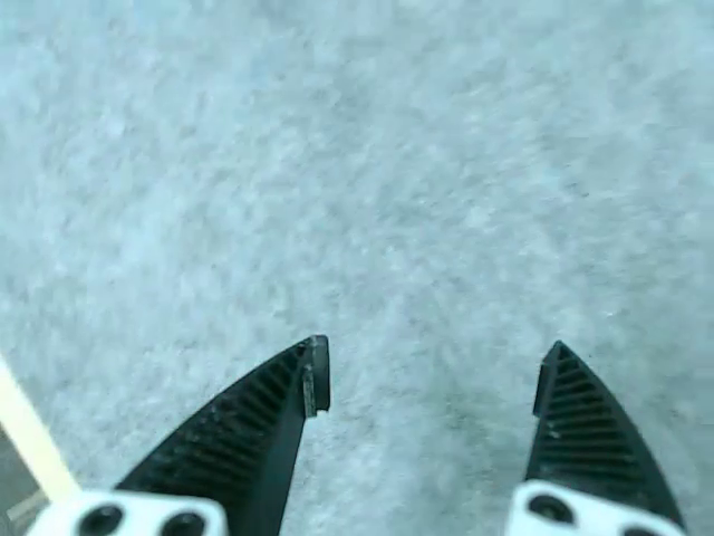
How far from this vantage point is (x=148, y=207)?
19.8cm

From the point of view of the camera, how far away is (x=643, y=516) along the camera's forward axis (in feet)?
0.231

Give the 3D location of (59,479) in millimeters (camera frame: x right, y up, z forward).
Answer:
(-110, -83, 196)

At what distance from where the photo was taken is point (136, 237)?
0.648ft

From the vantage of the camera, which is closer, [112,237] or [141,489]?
[141,489]

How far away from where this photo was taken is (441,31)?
19.4 centimetres

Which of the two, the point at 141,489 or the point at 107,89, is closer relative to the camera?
the point at 141,489

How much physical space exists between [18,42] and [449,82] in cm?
17.1

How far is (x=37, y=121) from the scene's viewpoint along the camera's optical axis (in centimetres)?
20.1

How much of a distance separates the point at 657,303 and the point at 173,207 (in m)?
0.184

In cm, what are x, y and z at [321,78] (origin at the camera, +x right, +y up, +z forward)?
(-0.9, 7.1, 19.6)

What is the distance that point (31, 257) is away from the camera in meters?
0.200

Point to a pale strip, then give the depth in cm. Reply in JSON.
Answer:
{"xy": [26, 429], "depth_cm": 19.8}

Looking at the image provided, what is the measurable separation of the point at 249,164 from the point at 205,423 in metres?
0.121

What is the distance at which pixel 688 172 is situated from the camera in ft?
0.609

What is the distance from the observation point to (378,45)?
19.5cm

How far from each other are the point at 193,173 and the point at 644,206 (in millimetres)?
169
